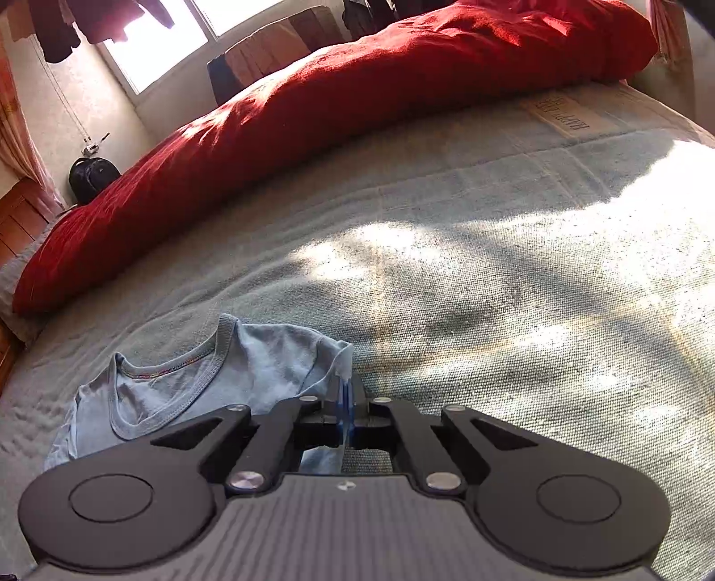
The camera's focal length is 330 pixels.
Can you estimate how far the shirt at (268, 363) is from the grey-green bed cover at (491, 277), in metres? Reply in plain English.
Roughly 0.139m.
The shirt at (268, 363) is how far from the camera, in metres? Reply in plain English.
It's roughly 0.193m from the lens.
Estimate depth: the grey-green bed cover at (491, 277). [metres] Reply in plain English.
The camera is 0.176m from the grey-green bed cover at (491, 277).
The black backpack at (90, 177) or point (126, 155), which one's closer? Reply in plain English.
I'd say the black backpack at (90, 177).
how far away is point (503, 495) from the black backpack at (90, 177)
[metres] Reply in plain English.
They're about 2.026m apart.
What's the depth to point (107, 157), in metres? Reply in plain English.
1.563m, roughly.
What is the Euclidean distance between point (107, 157) and point (503, 558), in metres? Reply in plain English.
Roughly 2.380m in a straight line.
